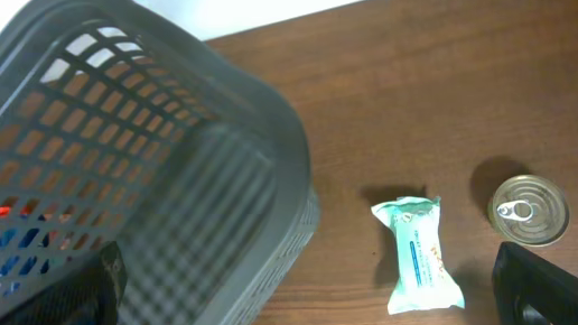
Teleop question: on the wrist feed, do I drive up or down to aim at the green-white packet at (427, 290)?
down
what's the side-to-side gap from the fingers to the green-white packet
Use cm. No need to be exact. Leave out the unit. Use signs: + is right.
+12
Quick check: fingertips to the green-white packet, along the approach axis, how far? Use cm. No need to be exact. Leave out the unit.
21
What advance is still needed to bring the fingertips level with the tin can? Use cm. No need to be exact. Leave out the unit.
25
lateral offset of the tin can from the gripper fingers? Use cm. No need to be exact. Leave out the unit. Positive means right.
+23
